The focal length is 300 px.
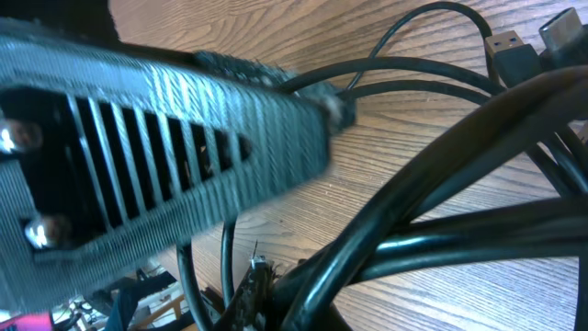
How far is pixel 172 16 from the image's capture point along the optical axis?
1.746 feet

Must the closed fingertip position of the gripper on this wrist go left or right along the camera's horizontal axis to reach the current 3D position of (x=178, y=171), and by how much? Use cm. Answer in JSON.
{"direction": "left", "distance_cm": 2.6}

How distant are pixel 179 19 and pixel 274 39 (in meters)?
0.250

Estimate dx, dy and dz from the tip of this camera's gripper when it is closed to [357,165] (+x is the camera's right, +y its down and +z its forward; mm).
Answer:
(69, -33, 215)

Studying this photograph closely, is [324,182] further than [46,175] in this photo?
Yes

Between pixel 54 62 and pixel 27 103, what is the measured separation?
1.2 centimetres

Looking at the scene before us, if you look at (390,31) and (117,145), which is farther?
(390,31)

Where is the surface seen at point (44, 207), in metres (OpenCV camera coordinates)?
(-0.057, 0.010, 0.069)

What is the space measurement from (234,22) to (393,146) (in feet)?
0.931

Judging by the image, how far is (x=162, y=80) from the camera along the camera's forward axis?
6.1 cm

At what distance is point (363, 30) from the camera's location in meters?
0.281

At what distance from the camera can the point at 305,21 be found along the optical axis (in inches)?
12.87

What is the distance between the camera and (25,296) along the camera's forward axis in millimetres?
68

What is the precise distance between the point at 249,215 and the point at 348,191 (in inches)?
7.72

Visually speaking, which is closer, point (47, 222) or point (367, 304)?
point (47, 222)

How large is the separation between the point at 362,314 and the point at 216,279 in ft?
1.099

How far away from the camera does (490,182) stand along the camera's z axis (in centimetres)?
22.8

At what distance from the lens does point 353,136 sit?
1.013 ft

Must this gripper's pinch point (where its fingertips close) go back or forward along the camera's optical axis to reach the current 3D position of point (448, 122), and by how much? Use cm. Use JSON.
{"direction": "forward", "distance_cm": 14.8}

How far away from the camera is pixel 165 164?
0.232 ft

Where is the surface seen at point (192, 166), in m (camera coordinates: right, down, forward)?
(-0.023, 0.001, 0.069)

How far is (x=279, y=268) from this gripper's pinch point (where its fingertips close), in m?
0.354

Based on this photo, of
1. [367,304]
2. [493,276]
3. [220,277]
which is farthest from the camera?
[220,277]

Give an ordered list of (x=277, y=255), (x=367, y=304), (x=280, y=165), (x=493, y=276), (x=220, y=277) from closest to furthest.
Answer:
1. (x=280, y=165)
2. (x=493, y=276)
3. (x=367, y=304)
4. (x=277, y=255)
5. (x=220, y=277)

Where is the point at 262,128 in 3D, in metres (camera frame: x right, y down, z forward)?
(-0.006, -0.008, 0.063)

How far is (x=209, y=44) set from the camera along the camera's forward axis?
463 millimetres

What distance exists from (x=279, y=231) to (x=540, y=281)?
0.282 meters
